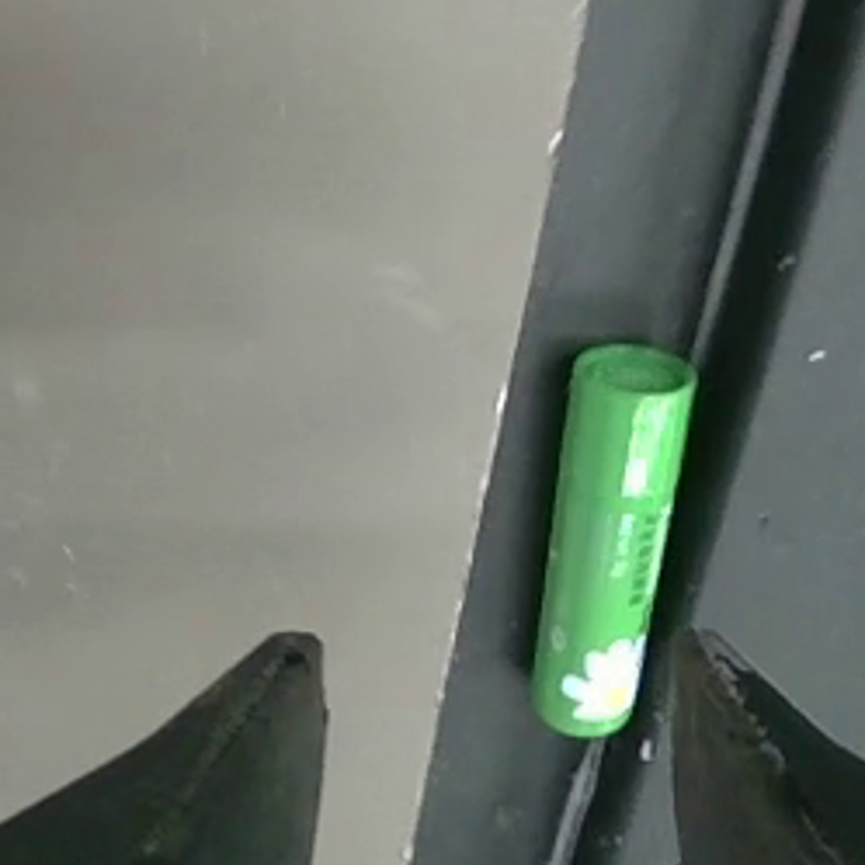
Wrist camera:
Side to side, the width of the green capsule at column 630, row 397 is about 1.7 cm.
